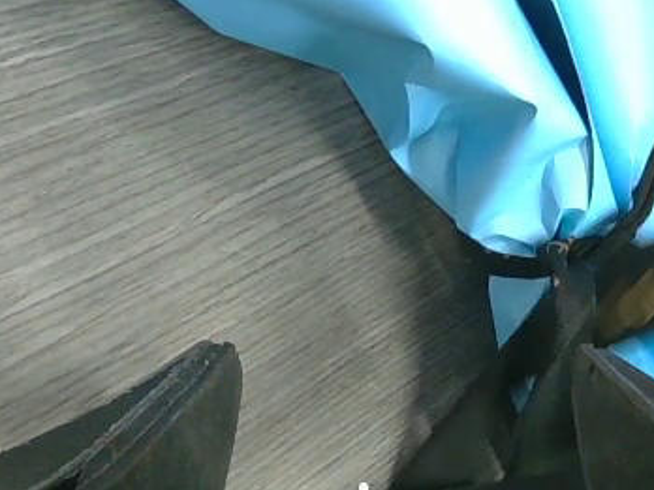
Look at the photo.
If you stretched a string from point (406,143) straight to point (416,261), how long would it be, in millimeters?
51
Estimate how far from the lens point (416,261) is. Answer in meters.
0.233
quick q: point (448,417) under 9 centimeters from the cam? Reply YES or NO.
NO.
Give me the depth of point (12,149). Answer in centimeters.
18.4
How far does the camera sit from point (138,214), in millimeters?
195
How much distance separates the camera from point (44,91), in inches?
7.5
